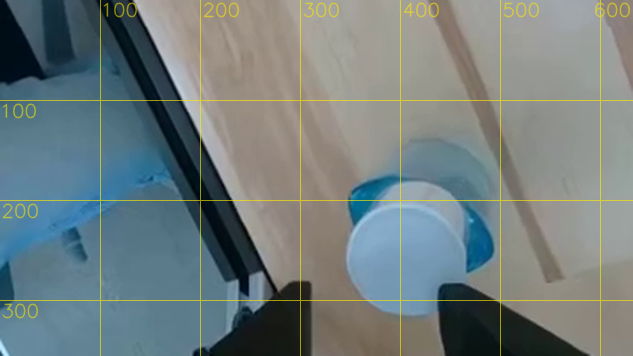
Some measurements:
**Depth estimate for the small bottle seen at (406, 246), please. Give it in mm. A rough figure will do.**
~121mm.

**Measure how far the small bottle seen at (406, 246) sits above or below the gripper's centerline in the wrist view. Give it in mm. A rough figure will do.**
6mm up.

